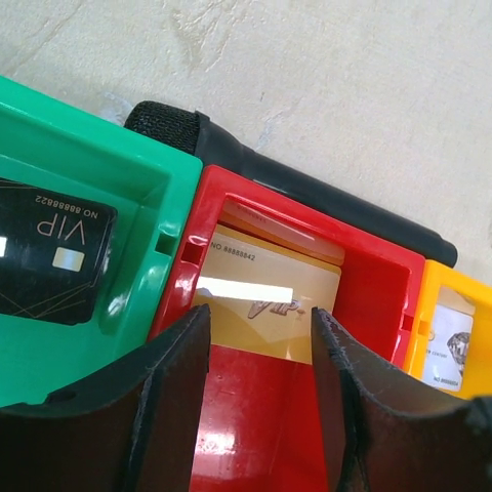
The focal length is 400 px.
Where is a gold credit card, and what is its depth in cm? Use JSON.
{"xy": [270, 298], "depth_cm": 21.4}
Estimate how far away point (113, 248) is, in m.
0.203
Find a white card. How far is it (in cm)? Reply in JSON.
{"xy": [449, 349], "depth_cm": 27.4}
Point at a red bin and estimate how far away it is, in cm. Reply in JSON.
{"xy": [377, 287], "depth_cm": 21.0}
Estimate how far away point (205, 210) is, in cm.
14.9
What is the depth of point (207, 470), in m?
0.222
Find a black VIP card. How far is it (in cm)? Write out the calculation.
Position in the image: (18, 256)
Endpoints: (9, 314), (31, 188)
Size in the image = √((31 - 9)² + (314 - 188)²) = 128 px
Real size ≈ 5.3 cm
Depth = focal length · real size / size in the image = 400 · 5.3 / 128 = 16.6 cm
